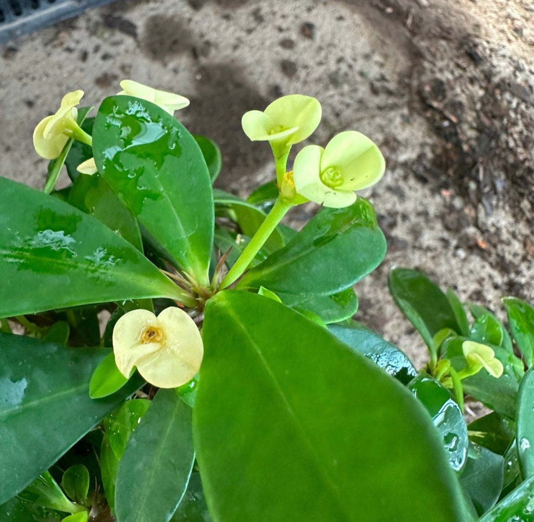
To fit around the plant stem located at [256, 242], the fingers should spread 0.3 cm.
Tip to tip, the plant stem located at [256, 242] measures about 2.5 cm.
Along the camera's viewing axis, the plant stem located at [256, 242] is 18.0 cm out.
The wet green leaf located at [159, 178] appears at a camera distance of 18.6 cm.
